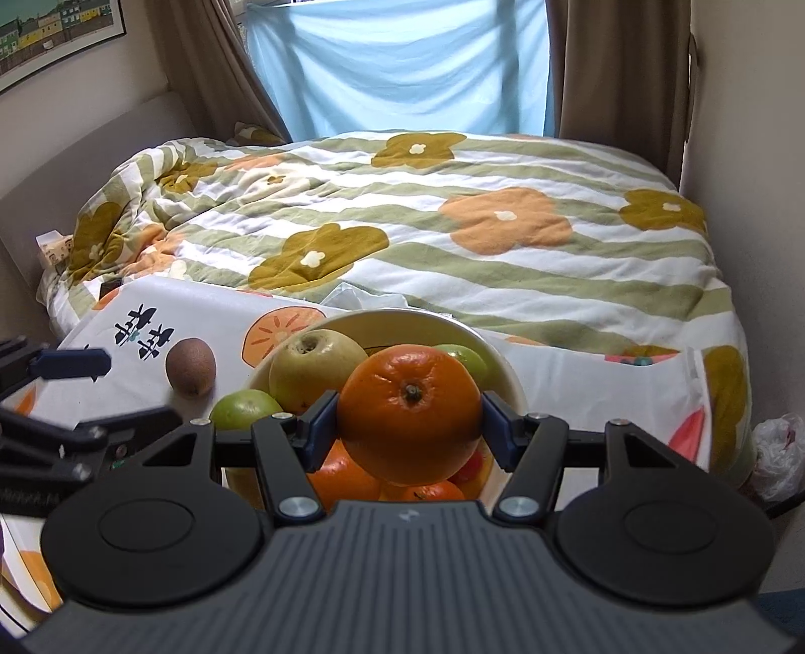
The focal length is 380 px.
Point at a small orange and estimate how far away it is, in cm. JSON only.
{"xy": [409, 407], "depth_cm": 11.2}
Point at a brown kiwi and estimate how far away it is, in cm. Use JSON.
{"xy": [191, 371], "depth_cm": 28.0}
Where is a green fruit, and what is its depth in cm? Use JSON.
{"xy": [236, 409], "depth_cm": 19.5}
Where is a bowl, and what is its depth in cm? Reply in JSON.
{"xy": [376, 330], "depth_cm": 29.7}
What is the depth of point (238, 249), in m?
0.86
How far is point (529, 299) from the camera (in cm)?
58.4
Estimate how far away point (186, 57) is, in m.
1.24
